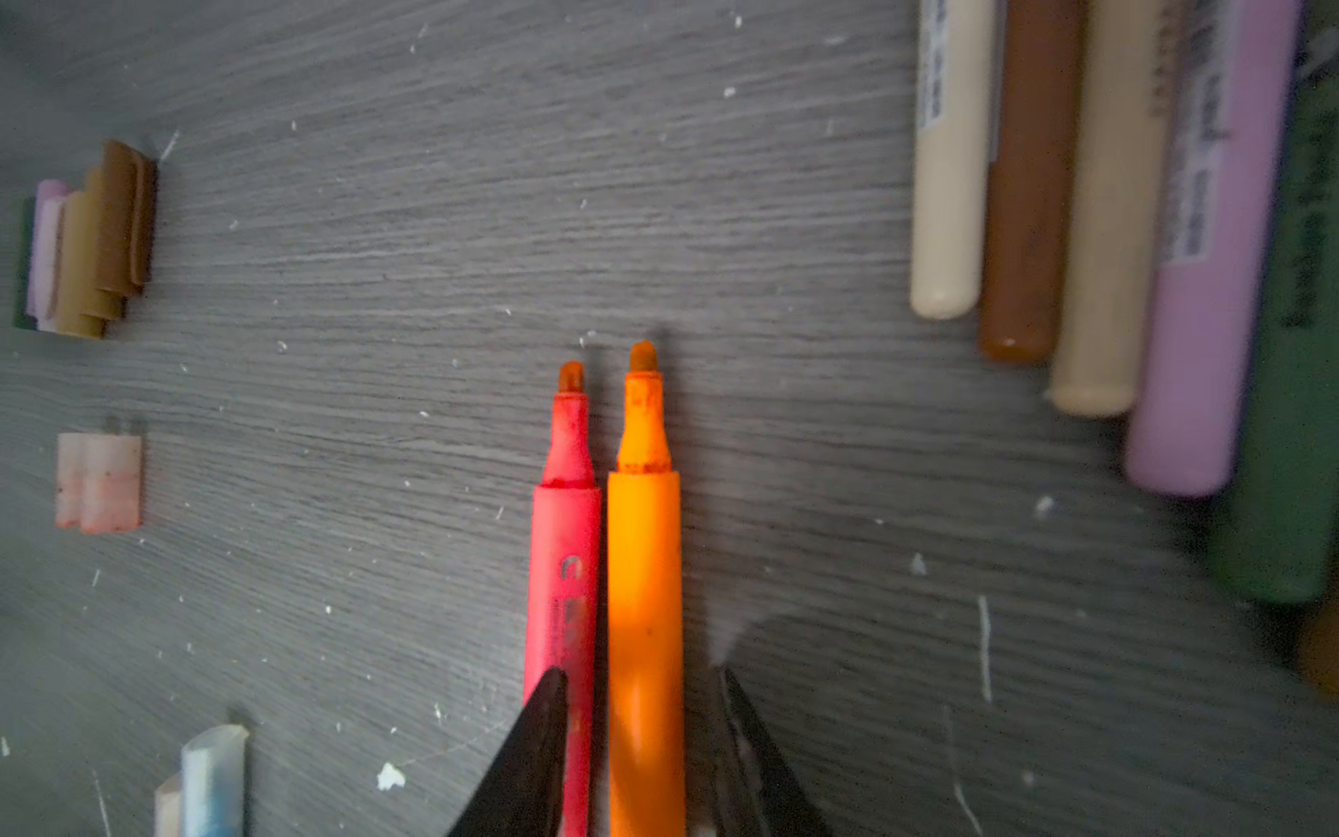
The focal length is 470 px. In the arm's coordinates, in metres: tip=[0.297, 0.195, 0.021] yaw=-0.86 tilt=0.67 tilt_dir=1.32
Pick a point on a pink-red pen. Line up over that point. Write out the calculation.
Pink-red pen: pixel (565, 581)
Spot straight below the gripper: (650, 689)
Offset right in the picture ≈ -0.017 m
Offset up in the picture ≈ 0.020 m
Picture right, in the arm's axes = (cos(yaw), sin(yaw)) = (cos(-0.86), sin(-0.86)) = (0.652, -0.758)
Picture up, in the arm's axes = (-sin(yaw), cos(yaw)) = (0.758, 0.652)
Move = offset right × picture right + offset up × picture up = -0.017 × (0.652, -0.758) + 0.020 × (0.758, 0.652) = (0.004, 0.026) m
Target = tip + move = (0.297, 0.195) + (0.004, 0.026) = (0.301, 0.221) m
Distance to move = √(0.004² + 0.026²) = 0.026 m
Lined up already (within 0.02 m)? 0.026 ≥ 0.02, so no
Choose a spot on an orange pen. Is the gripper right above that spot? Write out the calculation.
Orange pen: pixel (644, 565)
Spot straight below the gripper: (650, 689)
Offset right in the picture ≈ 0.001 m
Offset up in the picture ≈ 0.024 m
Picture right, in the arm's axes = (cos(yaw), sin(yaw)) = (cos(-0.86), sin(-0.86)) = (0.652, -0.758)
Picture up, in the arm's axes = (-sin(yaw), cos(yaw)) = (0.758, 0.652)
Move = offset right × picture right + offset up × picture up = 0.001 × (0.652, -0.758) + 0.024 × (0.758, 0.652) = (0.019, 0.015) m
Target = tip + move = (0.297, 0.195) + (0.019, 0.015) = (0.316, 0.210) m
Distance to move = √(0.019² + 0.015²) = 0.024 m
Lined up (within 0.02 m)? 0.024 ≥ 0.02, so no
